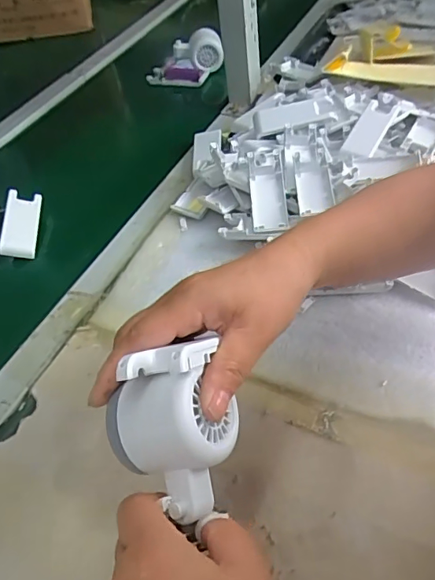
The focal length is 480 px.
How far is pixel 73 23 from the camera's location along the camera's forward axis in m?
1.040

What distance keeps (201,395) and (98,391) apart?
0.194 feet

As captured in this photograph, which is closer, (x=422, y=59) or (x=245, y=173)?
(x=245, y=173)

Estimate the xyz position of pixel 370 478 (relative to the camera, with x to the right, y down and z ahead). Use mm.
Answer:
(120, 147, 364)

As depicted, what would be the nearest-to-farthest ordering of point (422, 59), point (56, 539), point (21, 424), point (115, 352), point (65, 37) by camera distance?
point (115, 352) → point (56, 539) → point (21, 424) → point (422, 59) → point (65, 37)

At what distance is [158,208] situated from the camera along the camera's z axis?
0.613 m

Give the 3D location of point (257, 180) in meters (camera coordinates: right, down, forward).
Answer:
(0.047, -0.124, 0.558)

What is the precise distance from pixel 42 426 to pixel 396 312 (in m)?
0.346

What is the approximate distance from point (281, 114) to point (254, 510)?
18.62 inches

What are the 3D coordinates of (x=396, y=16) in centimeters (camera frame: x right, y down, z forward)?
(31.7, -48.0, 86.6)

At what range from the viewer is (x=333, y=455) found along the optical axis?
38.0 centimetres

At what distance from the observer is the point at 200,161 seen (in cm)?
64.1

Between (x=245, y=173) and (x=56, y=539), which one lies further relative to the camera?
(x=245, y=173)

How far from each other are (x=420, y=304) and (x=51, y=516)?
14.90 inches

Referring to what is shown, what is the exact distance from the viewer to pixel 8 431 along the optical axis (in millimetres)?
424

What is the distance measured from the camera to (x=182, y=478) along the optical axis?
251 millimetres

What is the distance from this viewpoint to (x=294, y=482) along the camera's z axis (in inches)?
14.58

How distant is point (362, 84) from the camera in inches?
26.79

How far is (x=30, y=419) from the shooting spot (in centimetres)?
42.9

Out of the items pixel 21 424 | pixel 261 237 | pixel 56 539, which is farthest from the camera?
pixel 261 237

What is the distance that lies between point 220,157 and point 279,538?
0.420 meters

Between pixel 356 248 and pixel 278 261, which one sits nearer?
pixel 278 261

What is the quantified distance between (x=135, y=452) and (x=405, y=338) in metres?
0.289
